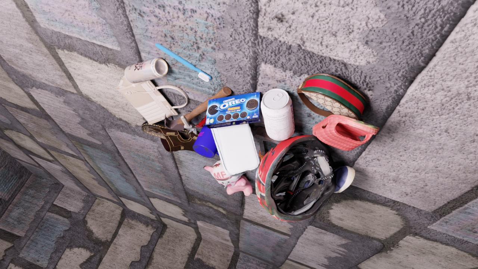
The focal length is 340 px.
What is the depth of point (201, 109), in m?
1.03
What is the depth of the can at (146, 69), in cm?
96.0
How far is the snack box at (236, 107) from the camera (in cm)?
90.7
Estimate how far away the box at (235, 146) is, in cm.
95.8
